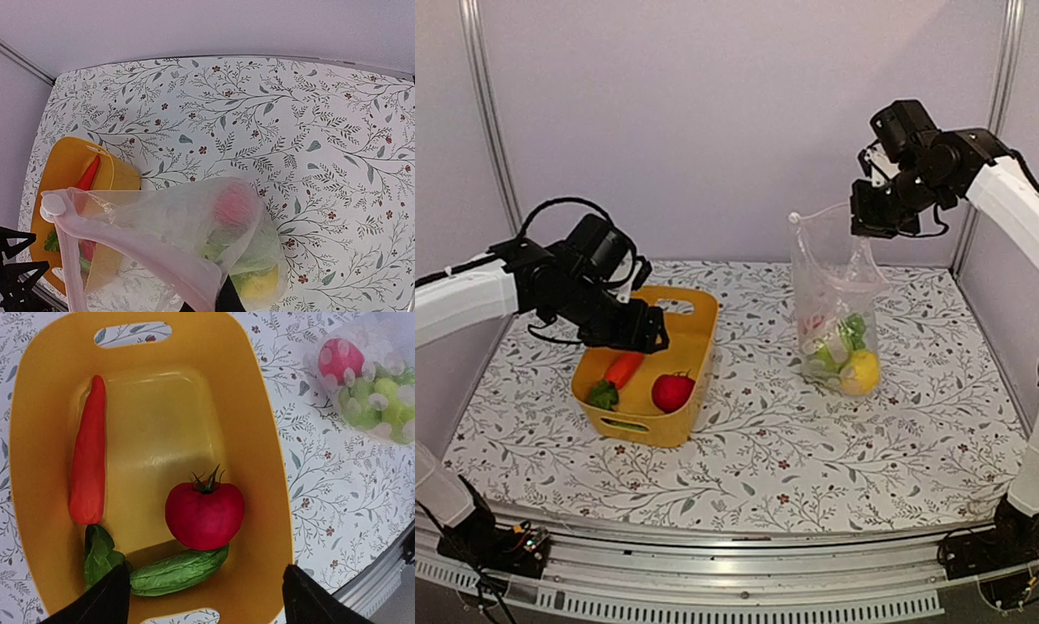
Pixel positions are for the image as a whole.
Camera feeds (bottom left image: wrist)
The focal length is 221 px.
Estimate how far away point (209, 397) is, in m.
0.27
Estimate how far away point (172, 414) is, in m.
0.27
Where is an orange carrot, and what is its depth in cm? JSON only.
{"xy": [89, 451], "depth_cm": 21.1}
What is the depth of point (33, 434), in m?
0.16
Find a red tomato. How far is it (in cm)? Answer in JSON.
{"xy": [205, 515], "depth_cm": 19.2}
